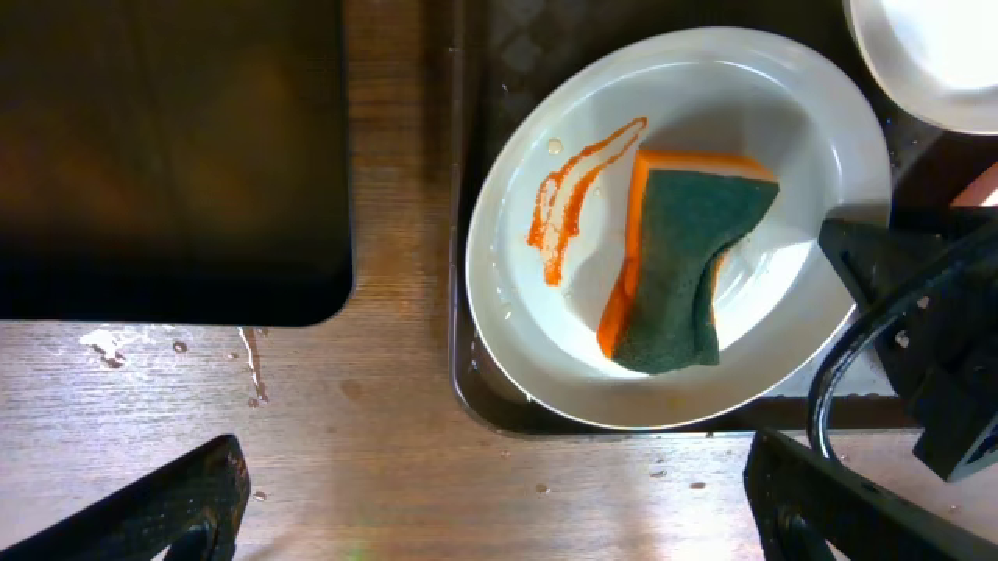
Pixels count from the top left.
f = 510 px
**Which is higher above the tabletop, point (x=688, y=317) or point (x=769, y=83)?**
Point (x=688, y=317).

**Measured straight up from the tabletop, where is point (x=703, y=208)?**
3.0 cm.

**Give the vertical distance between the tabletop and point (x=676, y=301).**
3.1 cm.

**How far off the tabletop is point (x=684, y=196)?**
2.8 cm.

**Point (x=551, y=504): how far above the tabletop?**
0.0 cm.

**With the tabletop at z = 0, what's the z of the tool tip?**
14.8 cm.

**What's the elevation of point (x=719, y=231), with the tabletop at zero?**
3.2 cm.

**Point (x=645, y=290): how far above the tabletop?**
2.3 cm.

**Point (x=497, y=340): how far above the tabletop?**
1.5 cm.

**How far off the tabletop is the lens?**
21.8 cm.

